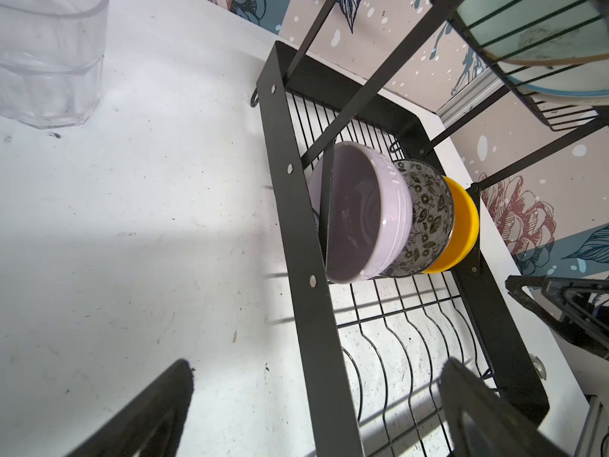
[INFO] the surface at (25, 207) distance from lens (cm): 17.0
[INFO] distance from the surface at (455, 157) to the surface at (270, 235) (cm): 62.1
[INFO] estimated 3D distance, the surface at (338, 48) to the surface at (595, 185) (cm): 60.3
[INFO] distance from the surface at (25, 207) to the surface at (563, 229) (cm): 86.0
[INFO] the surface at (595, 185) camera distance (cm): 51.3
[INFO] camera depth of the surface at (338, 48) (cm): 51.6
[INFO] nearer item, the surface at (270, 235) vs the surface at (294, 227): surface at (294, 227)
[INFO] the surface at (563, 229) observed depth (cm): 55.7
